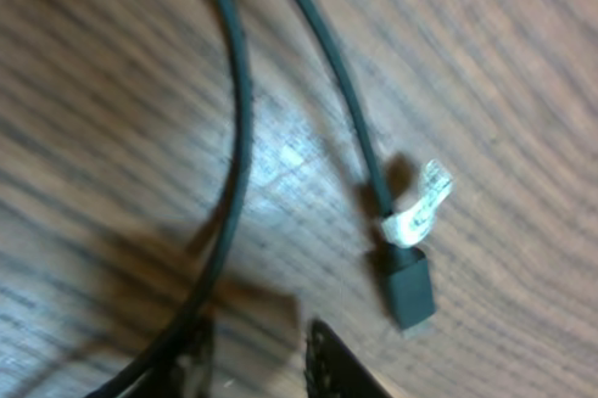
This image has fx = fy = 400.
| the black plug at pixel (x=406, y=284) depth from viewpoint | 10 cm |
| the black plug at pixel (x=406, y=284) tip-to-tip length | 2 cm |
